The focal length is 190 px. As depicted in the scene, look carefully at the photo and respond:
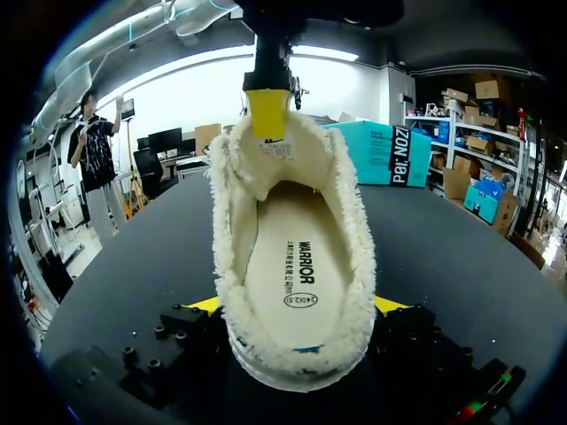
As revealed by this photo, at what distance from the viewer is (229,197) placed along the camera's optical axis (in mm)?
101

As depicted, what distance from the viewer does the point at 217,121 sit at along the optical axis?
2653 millimetres

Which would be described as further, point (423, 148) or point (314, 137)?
point (423, 148)

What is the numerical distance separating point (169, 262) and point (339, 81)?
3.527 m

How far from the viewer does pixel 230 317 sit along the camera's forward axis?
0.067 m

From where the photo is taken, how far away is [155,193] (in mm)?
1876

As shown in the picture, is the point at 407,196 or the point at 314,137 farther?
the point at 407,196

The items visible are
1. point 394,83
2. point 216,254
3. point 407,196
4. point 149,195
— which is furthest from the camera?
point 394,83

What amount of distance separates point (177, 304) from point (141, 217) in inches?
9.76

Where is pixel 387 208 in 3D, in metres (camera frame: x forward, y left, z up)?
(0.278, -0.150, 0.028)

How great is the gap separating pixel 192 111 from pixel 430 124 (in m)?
4.019

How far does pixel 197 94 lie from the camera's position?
2.338 metres

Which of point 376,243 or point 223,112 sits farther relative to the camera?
point 223,112

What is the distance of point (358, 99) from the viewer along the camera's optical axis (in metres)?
2.600

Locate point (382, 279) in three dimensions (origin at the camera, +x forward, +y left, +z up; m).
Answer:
(0.136, -0.071, -0.044)

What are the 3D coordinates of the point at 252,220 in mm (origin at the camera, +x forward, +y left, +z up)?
(135, 31, 4)

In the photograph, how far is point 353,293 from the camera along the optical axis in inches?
2.83

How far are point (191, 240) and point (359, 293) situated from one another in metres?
0.186

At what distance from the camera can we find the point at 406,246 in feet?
0.584

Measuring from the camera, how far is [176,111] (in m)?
2.390

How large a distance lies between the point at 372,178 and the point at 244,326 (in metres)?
0.408

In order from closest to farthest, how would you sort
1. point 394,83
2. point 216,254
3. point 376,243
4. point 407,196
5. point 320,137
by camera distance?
point 216,254, point 320,137, point 376,243, point 407,196, point 394,83

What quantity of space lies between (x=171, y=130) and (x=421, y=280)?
3.654 metres
